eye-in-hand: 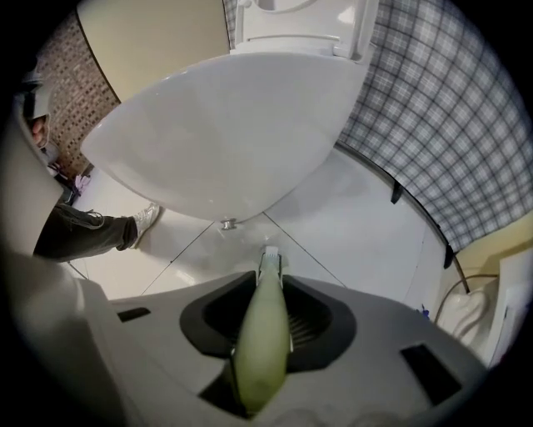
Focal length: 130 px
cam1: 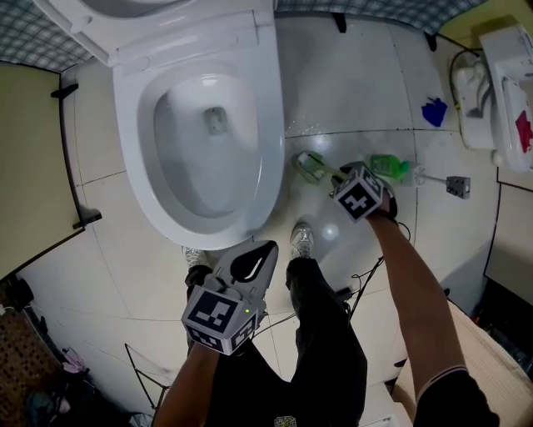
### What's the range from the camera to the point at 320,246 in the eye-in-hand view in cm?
Roughly 42.0cm from the viewpoint.

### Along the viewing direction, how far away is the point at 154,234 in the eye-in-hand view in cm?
The camera is 44.4cm from the point at 154,234 in the eye-in-hand view.

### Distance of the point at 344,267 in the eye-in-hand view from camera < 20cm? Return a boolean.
False

